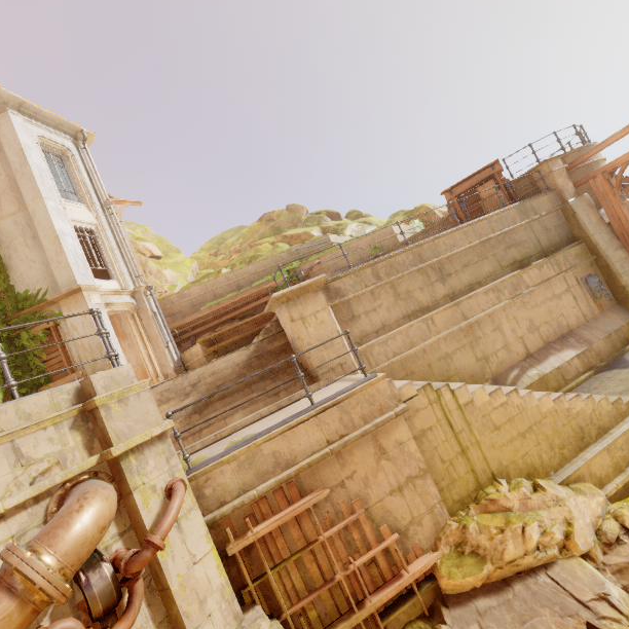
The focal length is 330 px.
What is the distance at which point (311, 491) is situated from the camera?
5413 millimetres

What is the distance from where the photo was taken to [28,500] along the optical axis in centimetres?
345

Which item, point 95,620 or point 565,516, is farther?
point 565,516

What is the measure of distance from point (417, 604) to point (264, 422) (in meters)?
3.98

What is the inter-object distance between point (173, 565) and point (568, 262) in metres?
13.9

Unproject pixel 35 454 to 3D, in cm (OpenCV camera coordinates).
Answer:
(-319, 161, 369)

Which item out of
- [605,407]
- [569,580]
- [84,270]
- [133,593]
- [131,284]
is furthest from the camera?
[131,284]

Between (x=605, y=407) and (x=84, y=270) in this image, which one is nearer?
(x=605, y=407)

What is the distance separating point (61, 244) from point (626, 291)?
20.4 meters

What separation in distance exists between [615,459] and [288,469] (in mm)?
6906

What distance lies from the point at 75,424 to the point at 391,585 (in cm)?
535

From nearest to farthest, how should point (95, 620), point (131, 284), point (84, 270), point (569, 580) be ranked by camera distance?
1. point (95, 620)
2. point (569, 580)
3. point (84, 270)
4. point (131, 284)

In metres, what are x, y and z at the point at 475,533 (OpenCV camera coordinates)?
(2.79, 3.82, 5.71)

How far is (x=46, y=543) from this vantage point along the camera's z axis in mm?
2894

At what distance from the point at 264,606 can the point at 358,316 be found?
259 inches

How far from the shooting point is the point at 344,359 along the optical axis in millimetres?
8374

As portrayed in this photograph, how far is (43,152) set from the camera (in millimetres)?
14259

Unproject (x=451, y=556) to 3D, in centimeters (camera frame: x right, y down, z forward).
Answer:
(235, 416, 562)

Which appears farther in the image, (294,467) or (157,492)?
(294,467)

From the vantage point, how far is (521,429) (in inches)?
265

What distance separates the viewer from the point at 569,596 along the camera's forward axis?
500cm

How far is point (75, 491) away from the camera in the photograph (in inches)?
139

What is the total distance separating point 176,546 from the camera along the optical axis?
4158mm
